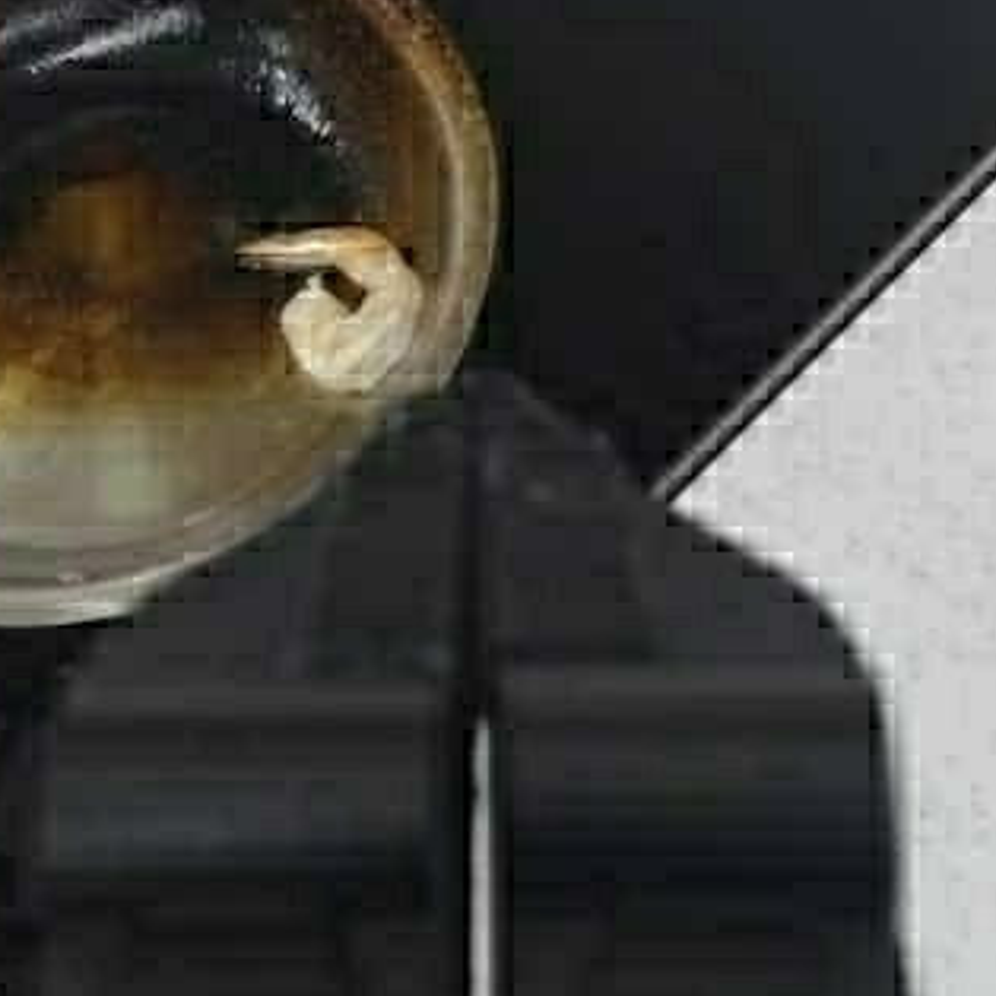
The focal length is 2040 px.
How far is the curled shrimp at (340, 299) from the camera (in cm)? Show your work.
Actual span ≈ 3.6 cm
Edges: (282, 331), (408, 263)
Apparent span = √((408 − 282)² + (331 − 263)²) = 143 px
Depth = focal length × actual span / apparent span = 2040 × 3.6 / 143 = 51.4 cm
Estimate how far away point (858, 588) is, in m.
0.475
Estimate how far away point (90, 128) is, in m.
0.537
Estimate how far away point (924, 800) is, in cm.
45.1
